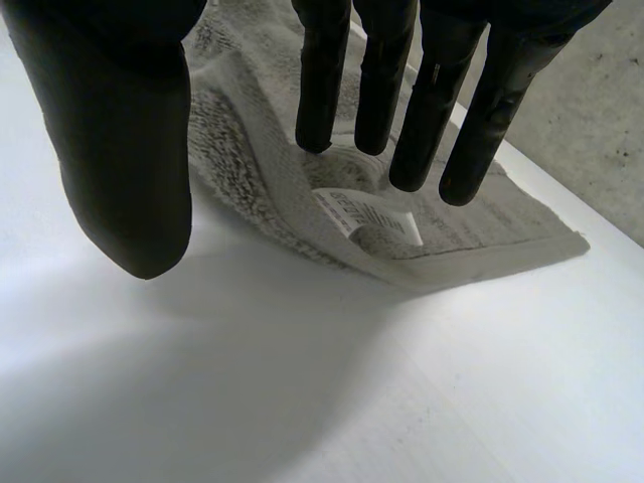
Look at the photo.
The point at (586, 180) lies at roughly 561 mm from the camera.
The point at (598, 40) lies at roughly 526 mm from the camera.
The point at (584, 157) lies at roughly 558 mm from the camera.
The point at (602, 184) lies at roughly 549 mm from the camera.
